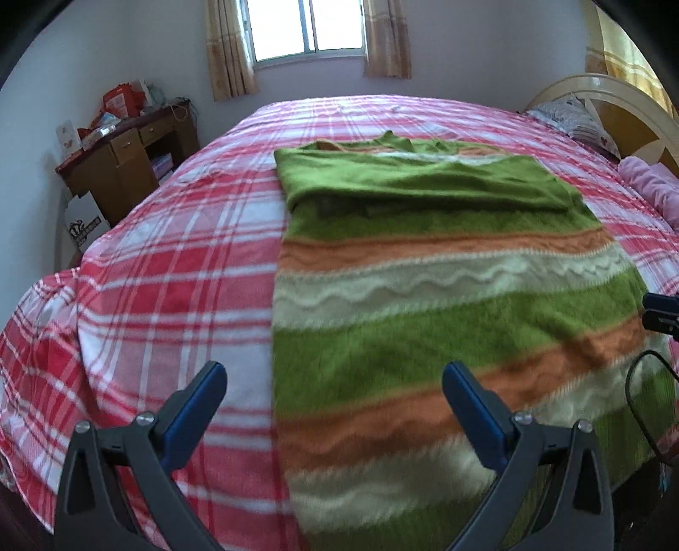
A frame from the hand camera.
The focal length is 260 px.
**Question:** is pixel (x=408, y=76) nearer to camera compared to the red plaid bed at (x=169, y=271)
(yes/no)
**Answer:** No.

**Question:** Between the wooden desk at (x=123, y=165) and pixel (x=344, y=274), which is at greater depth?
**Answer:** The wooden desk at (x=123, y=165), by depth.

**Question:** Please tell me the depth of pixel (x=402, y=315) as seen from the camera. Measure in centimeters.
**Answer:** Maybe 15.0 centimeters.

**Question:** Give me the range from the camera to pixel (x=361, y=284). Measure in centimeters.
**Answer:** Depth: 16.5 centimeters.

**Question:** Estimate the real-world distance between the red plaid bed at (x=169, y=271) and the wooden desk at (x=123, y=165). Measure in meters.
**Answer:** About 1.455 meters apart.

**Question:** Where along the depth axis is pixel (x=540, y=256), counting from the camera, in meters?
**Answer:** It's 0.161 meters away.

